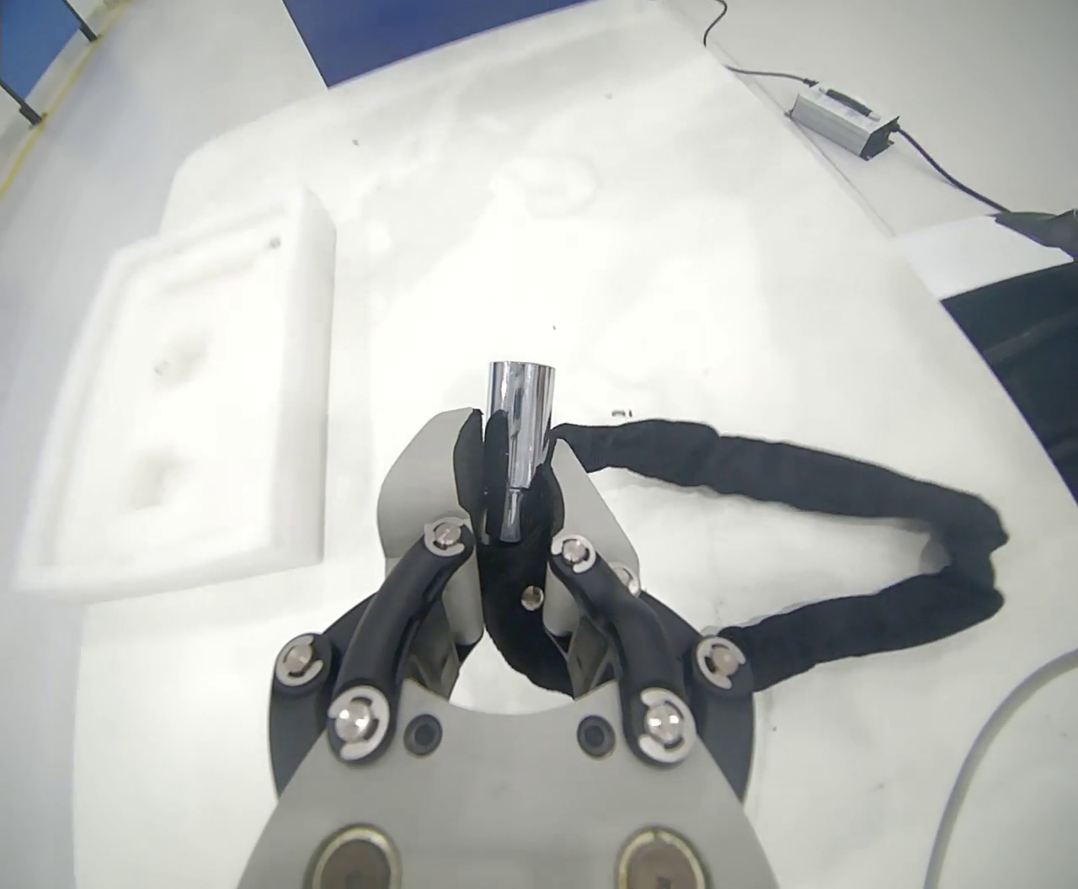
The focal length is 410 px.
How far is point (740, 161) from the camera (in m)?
0.29
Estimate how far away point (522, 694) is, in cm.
19.2
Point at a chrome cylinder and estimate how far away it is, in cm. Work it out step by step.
Location: (522, 390)
Edges: (508, 542), (522, 362)
Size in pixels = √((522 − 508)² + (542 − 362)²) = 181 px
Physical size ≈ 5.1 cm
Distance = focal length × physical size ÷ size in pixels = 410 × 5.1 ÷ 181 = 11.6 cm
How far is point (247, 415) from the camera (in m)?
0.24
